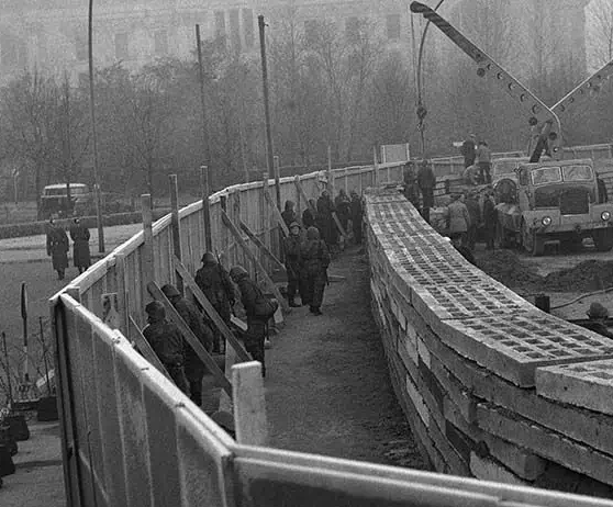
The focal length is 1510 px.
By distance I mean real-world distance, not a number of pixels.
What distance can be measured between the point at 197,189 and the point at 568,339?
6942 centimetres

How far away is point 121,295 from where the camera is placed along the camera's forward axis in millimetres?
13771

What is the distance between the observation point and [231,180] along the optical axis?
239 ft

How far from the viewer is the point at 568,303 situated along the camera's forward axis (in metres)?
24.1

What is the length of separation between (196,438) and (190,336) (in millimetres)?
12545

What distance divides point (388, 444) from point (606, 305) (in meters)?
10.5

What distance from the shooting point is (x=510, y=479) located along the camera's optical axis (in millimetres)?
8944

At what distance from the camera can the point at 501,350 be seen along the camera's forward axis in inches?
364

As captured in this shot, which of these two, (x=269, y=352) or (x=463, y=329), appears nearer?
(x=463, y=329)

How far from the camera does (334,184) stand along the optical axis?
45.2 m

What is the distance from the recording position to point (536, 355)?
29.4 ft

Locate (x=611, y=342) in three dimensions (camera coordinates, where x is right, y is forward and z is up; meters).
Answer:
(1.91, 9.44, -0.56)

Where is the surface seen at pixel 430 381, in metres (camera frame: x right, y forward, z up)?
(1.04, 12.75, -1.08)

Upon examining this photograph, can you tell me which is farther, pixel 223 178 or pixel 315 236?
pixel 223 178

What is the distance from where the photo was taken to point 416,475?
10.4 feet

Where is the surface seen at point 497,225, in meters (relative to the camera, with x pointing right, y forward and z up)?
(4.72, 37.30, 0.69)

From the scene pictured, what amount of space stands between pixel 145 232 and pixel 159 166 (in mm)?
62912

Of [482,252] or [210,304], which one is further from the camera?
[482,252]

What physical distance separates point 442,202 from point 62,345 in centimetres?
3884

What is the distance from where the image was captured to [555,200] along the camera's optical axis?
112ft

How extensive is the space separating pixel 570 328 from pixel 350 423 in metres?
6.10

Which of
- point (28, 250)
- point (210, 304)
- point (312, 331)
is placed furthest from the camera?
point (28, 250)

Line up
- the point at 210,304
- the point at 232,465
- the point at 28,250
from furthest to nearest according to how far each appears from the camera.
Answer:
the point at 28,250
the point at 210,304
the point at 232,465
